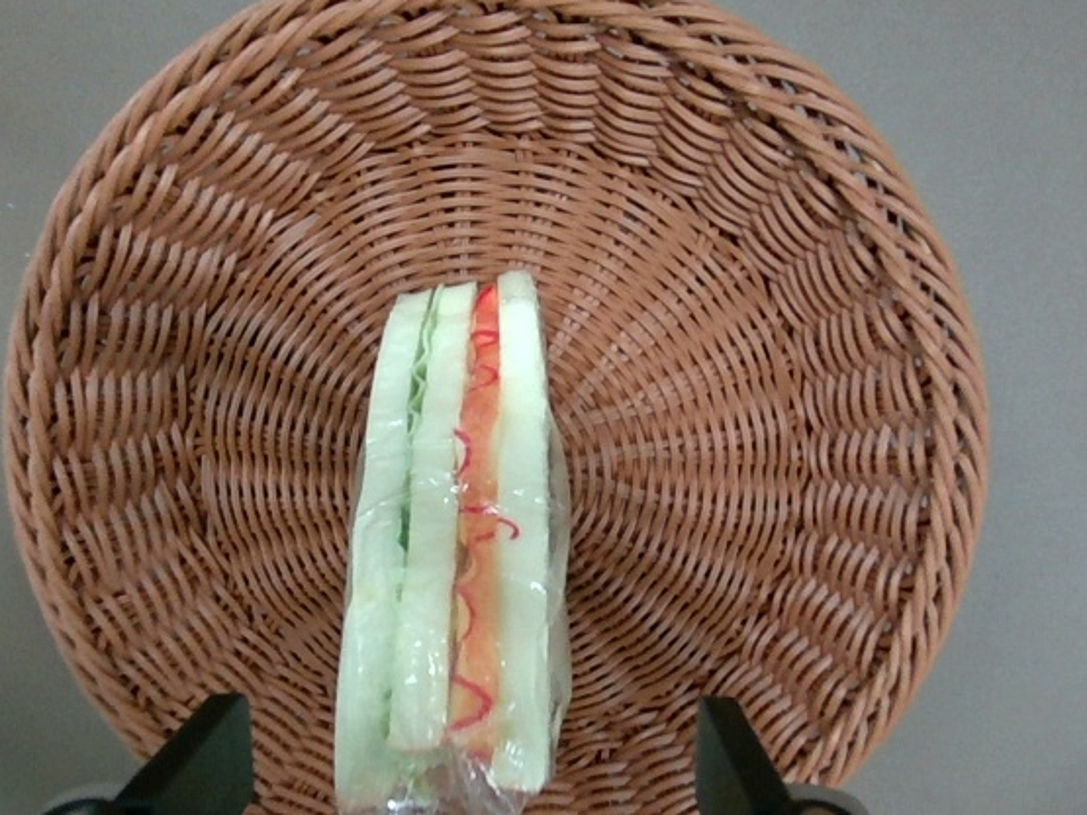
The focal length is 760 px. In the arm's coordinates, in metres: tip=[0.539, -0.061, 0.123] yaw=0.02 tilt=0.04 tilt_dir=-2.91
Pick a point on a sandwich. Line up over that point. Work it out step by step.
Sandwich: pixel (463, 553)
Spot straight below the gripper: (481, 698)
Error right in the picture ≈ -0.005 m
Error up in the picture ≈ 0.027 m
Picture right, in the arm's axes = (cos(yaw), sin(yaw)) = (cos(0.02), sin(0.02)) = (1.000, 0.020)
Picture up, in the arm's axes = (-sin(yaw), cos(yaw)) = (-0.020, 1.000)
Move = error right × picture right + error up × picture up = -0.005 × (1.000, 0.020) + 0.027 × (-0.020, 1.000) = (-0.006, 0.027) m
Goal = tip + move = (0.539, -0.061) + (-0.006, 0.027) = (0.533, -0.034) m
Length of the move = √((-0.006)² + 0.027²) = 0.028 m
Lined up before the move (within 0.02 m)? 0.028 ≥ 0.02, so no
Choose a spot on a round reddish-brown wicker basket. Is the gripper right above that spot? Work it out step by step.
Round reddish-brown wicker basket: pixel (786, 435)
Spot straight below the gripper: (481, 698)
Error right in the picture ≈ 0.094 m
Error up in the picture ≈ 0.044 m
Picture right, in the arm's axes = (cos(yaw), sin(yaw)) = (cos(0.02), sin(0.02)) = (1.000, 0.020)
Picture up, in the arm's axes = (-sin(yaw), cos(yaw)) = (-0.020, 1.000)
Move = error right × picture right + error up × picture up = 0.094 × (1.000, 0.020) + 0.044 × (-0.020, 1.000) = (0.093, 0.046) m
Goal = tip + move = (0.539, -0.061) + (0.093, 0.046) = (0.632, -0.015) m
Length of the move = √(0.093² + 0.046²) = 0.104 m
Lined up (within 0.02 m)? 0.104 ≥ 0.02, so no
